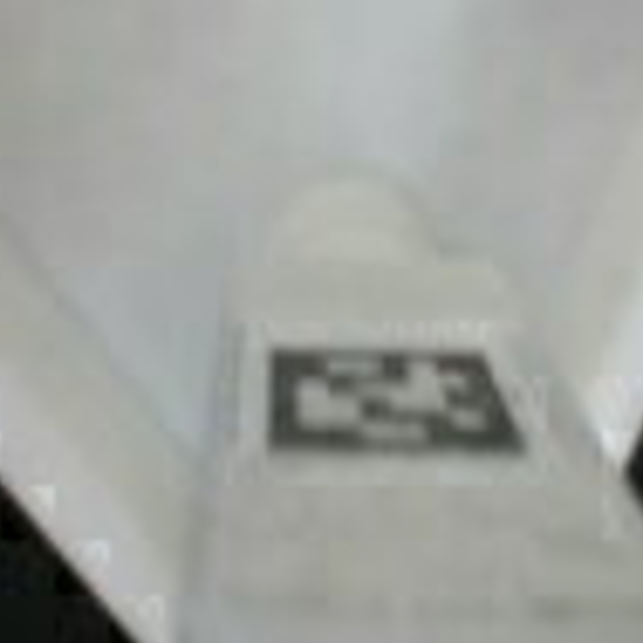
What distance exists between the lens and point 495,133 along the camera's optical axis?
149 mm

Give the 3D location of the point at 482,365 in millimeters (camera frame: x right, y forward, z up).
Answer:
(13, 84, -2)

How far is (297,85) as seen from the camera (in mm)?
149

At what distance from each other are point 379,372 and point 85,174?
7.9cm

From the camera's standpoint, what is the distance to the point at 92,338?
0.151 m

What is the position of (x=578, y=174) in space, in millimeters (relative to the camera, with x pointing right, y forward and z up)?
(35, 149, 11)

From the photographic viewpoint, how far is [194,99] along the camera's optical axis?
0.149m

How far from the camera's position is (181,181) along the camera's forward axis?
15.0 cm

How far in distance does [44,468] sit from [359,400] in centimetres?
5.8

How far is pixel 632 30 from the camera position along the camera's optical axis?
0.147 m

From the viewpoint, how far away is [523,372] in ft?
0.275

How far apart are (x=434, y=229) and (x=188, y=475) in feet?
0.128

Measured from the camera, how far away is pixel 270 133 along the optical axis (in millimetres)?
149

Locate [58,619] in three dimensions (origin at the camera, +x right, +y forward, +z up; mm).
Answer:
(-39, 158, -25)

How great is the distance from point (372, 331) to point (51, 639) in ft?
0.282

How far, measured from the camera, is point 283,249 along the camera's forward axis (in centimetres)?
15.0

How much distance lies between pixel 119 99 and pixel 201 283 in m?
0.018

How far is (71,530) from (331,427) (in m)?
0.061
